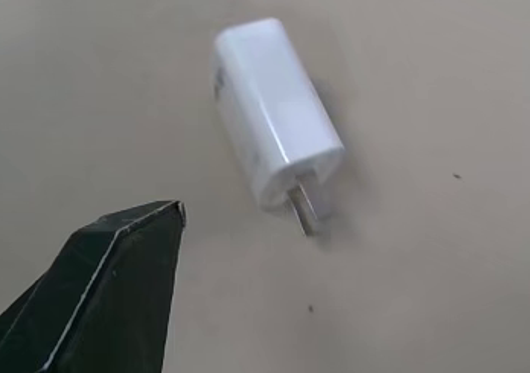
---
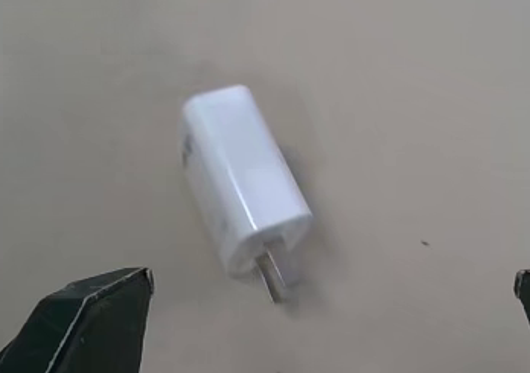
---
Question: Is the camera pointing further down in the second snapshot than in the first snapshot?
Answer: no

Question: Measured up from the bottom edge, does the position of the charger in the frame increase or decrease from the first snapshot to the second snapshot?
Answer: decrease

